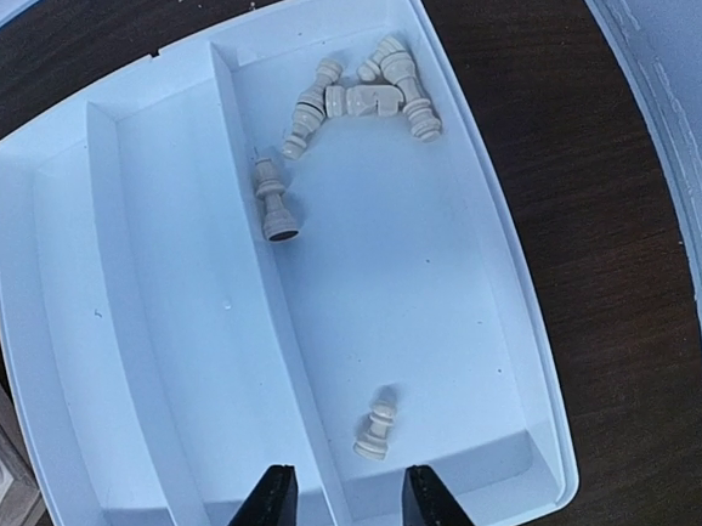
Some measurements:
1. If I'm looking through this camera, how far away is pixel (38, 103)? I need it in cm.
23.3 cm
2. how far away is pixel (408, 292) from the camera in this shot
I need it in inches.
7.7 in
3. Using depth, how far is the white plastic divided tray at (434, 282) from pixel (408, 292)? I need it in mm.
13 mm
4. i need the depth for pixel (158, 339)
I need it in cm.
20.2 cm
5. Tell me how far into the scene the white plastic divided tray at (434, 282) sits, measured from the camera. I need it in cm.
19.5 cm
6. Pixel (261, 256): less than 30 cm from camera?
yes
